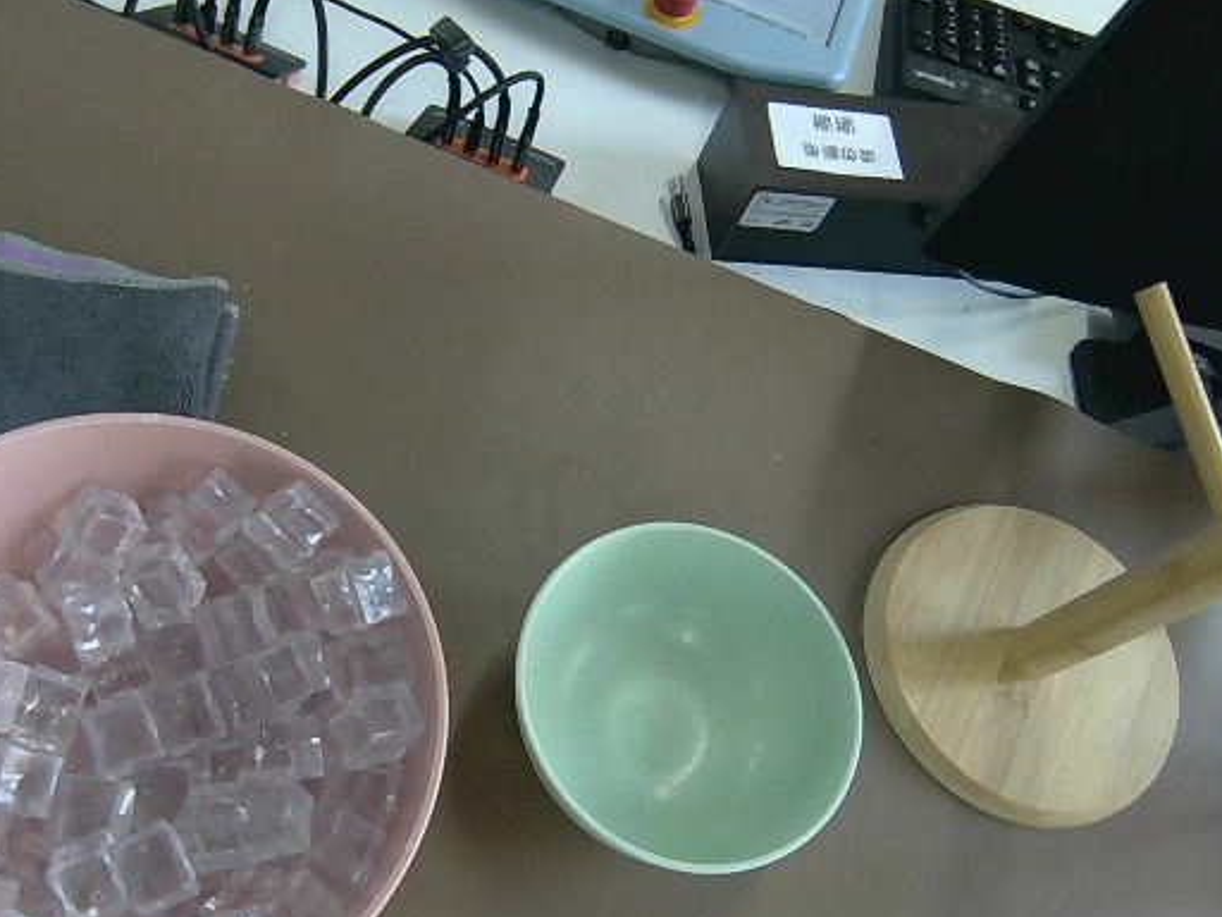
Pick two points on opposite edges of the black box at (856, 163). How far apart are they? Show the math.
Actual size ≈ 10.0 cm
Edges: (845, 266), (864, 97)
Apparent size = √((864 - 845)² + (266 - 97)²) = 170 px
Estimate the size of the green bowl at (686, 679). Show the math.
Actual size ≈ 13.1 cm
Edges: (688, 526), (688, 870)
Apparent size = 870 - 526 = 344 px
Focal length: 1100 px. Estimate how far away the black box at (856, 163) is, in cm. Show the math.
Depth = focal length × actual size / apparent size = 1100 × 10.0 / 170 = 64.7 cm
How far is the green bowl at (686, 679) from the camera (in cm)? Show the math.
Depth = focal length × actual size / apparent size = 1100 × 13.1 / 344 = 41.9 cm
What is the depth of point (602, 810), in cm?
41.5
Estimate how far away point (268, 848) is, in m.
0.36
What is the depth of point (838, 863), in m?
0.45
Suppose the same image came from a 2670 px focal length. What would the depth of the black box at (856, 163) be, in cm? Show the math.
Depth = focal length × actual size / apparent size = 2670 × 10.0 / 170 = 157.1 cm
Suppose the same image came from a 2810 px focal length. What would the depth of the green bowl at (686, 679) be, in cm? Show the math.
Depth = focal length × actual size / apparent size = 2810 × 13.1 / 344 = 107.0 cm
